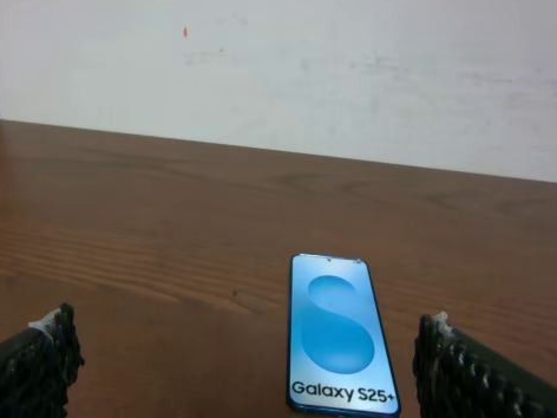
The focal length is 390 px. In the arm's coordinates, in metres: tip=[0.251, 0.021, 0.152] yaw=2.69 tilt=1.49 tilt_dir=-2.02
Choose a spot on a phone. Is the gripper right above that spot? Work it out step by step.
Phone: pixel (340, 377)
Spot straight below the gripper: below the image
Error right in the image ≈ 0.069 m
Error up in the image ≈ 0.102 m
Image right, in the arm's axes = (cos(yaw), sin(yaw)) = (cos(2.69), sin(2.69)) = (-0.900, 0.436)
Image up, in the arm's axes = (-sin(yaw), cos(yaw)) = (-0.436, -0.900)
Move = error right × image right + error up × image up = 0.069 × (-0.900, 0.436) + 0.102 × (-0.436, -0.900) = (-0.107, -0.062) m
New position = tip + move = (0.251, 0.021) + (-0.107, -0.062) = (0.144, -0.041) m
Length of the move = √((-0.107)² + (-0.062)²) = 0.124 m
Lined up (within 0.02 m)? 0.124 ≥ 0.02, so no
